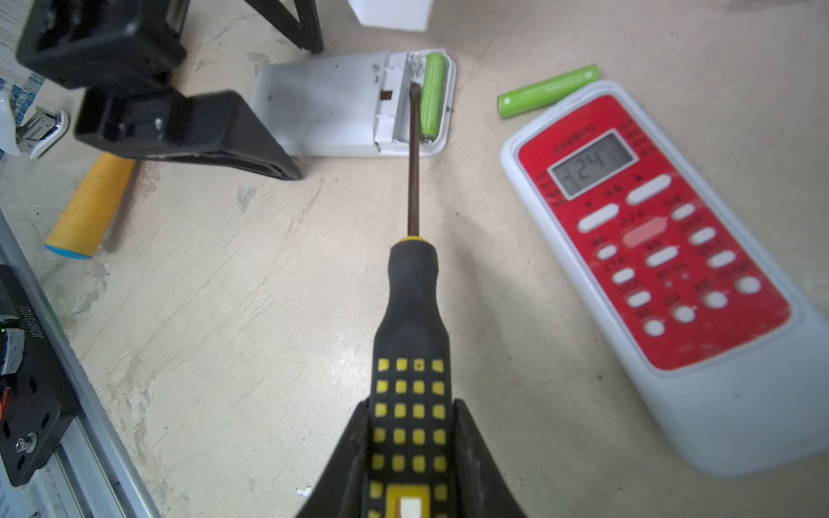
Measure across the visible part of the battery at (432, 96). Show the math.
True size ≈ 4.4 cm
Endpoints: (426, 140), (439, 52)
Apparent size = sqrt((439 - 426)^2 + (140 - 52)^2) = 89 px
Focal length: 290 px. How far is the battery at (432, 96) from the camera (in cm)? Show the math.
Distance from the camera = focal length * true size / apparent size = 290 * 4.4 / 89 = 14.3 cm
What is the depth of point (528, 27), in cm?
15.1
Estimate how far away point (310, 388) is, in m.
0.16
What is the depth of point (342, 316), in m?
0.16
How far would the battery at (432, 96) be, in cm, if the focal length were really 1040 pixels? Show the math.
Distance from the camera = focal length * true size / apparent size = 1040 * 4.4 / 89 = 51.4 cm
